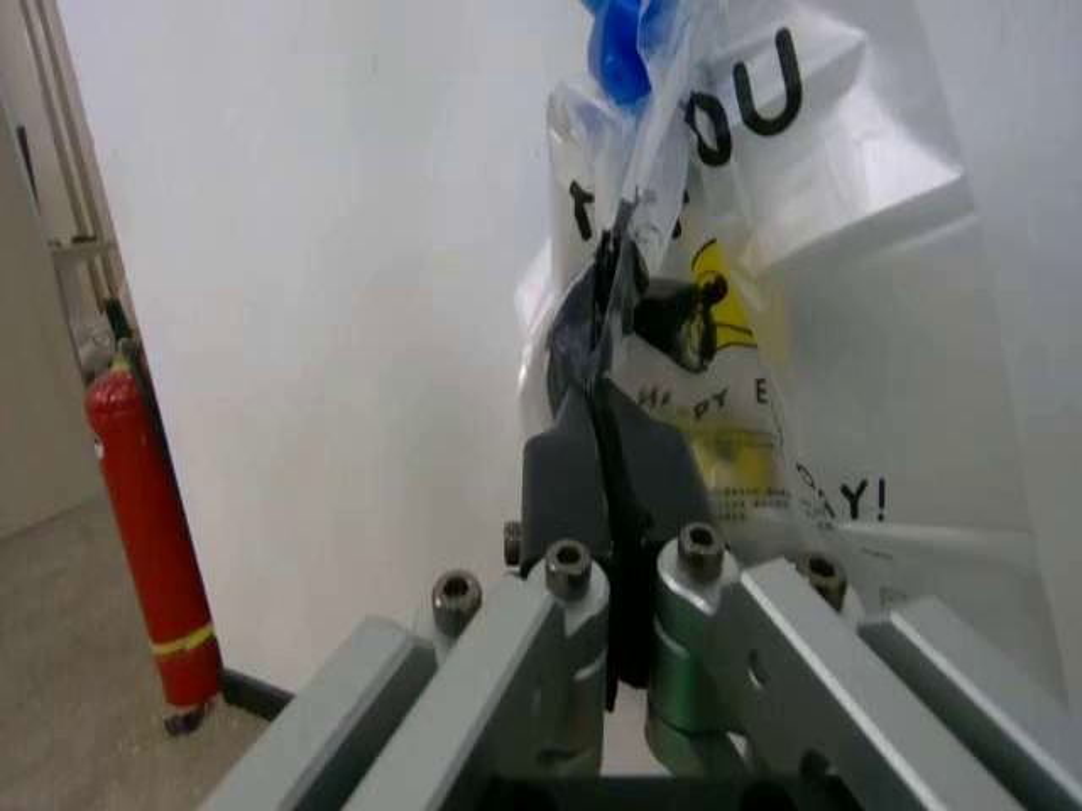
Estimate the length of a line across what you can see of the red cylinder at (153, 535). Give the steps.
Real span: about 10.0 cm
Edge pixels: (124, 543), (186, 528)
Span in the image = sqrt((186 - 124)^2 + (543 - 528)^2) = 64 px
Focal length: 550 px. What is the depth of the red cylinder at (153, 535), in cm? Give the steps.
Depth = focal length * real span / span in the image = 550 * 10.0 / 64 = 85.9 cm
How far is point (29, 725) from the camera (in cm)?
92.2
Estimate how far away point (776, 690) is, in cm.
7.1
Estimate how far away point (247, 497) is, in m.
0.751
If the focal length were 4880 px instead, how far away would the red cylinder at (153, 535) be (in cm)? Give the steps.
Depth = focal length * real span / span in the image = 4880 * 10.0 / 64 = 762.5 cm
